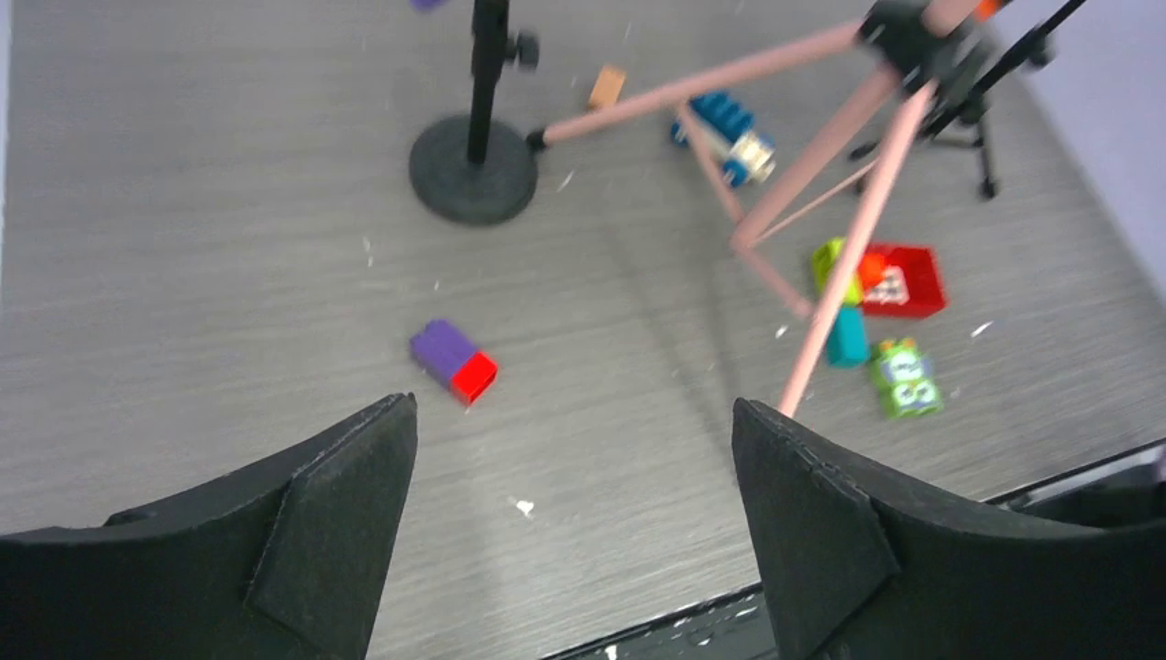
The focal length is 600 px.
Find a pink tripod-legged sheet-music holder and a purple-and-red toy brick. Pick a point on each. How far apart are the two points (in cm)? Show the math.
Pink tripod-legged sheet-music holder: at (880, 88), depth ≈ 34.8 cm
Purple-and-red toy brick: at (447, 354), depth ≈ 43.3 cm
Difference across the image ≈ 31.7 cm
Depth difference = 43.3 - 34.8 = 8.5 cm
Total distance = √(difference across the image² + depth difference²) = √(31.7² + 8.5²) = 32.8 cm
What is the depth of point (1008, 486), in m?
0.540
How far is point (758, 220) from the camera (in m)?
0.487
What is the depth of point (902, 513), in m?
0.073
